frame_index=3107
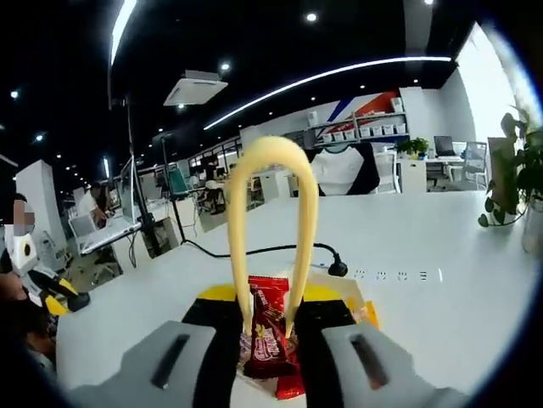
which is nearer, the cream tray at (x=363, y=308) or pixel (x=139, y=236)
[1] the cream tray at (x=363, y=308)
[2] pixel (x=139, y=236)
1
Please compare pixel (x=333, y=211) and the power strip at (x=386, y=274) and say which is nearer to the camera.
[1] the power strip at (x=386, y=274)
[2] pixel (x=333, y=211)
1
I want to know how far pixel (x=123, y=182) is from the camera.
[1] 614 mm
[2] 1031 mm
1
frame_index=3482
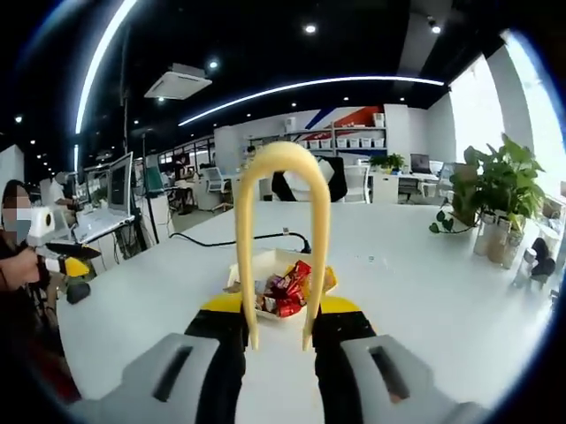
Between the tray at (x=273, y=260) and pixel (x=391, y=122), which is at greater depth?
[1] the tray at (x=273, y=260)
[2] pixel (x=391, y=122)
2
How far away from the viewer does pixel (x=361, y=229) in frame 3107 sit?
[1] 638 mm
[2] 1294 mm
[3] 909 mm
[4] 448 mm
4
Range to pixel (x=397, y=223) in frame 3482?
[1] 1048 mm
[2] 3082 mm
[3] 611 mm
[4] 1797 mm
3
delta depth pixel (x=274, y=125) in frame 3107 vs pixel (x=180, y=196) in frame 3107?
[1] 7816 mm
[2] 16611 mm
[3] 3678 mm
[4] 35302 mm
3
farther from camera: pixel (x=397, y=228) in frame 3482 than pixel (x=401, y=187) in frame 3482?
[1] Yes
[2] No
2
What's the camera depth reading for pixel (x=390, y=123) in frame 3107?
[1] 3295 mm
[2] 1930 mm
1
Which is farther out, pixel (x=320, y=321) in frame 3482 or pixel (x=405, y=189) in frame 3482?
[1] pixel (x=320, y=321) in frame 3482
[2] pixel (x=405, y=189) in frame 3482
2
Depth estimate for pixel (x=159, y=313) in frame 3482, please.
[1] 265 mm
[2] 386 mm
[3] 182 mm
1
